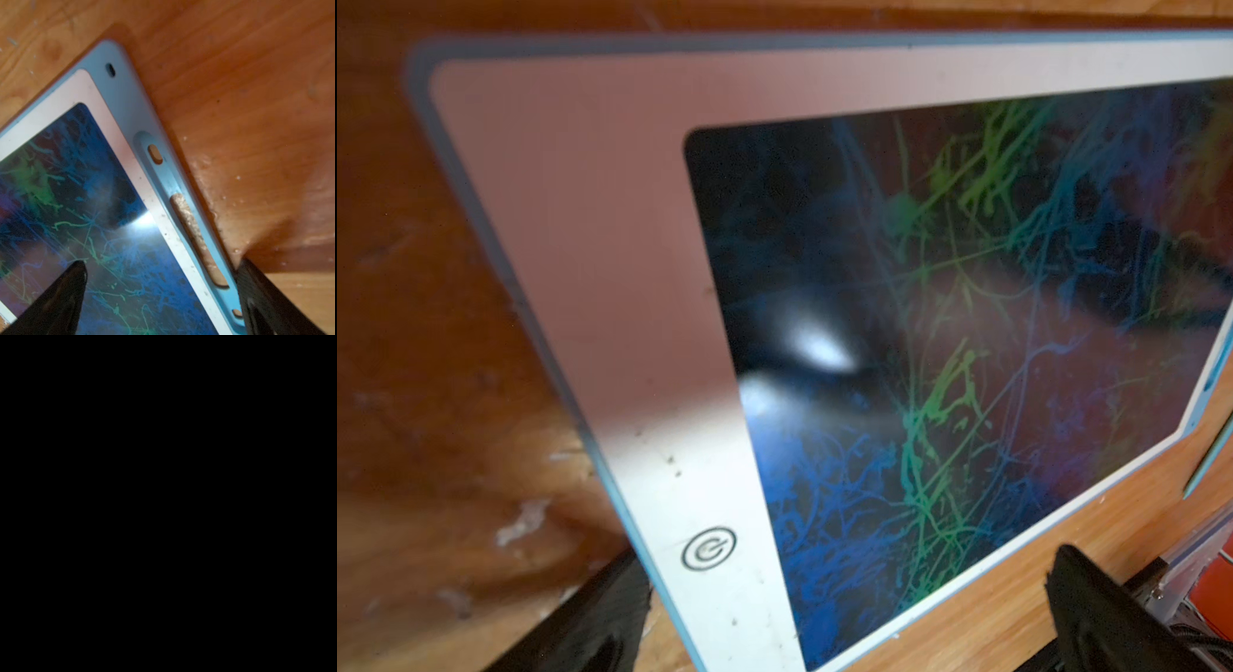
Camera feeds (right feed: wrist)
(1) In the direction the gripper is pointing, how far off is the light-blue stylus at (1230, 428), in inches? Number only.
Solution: 6.7
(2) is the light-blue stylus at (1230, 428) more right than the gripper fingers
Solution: Yes.
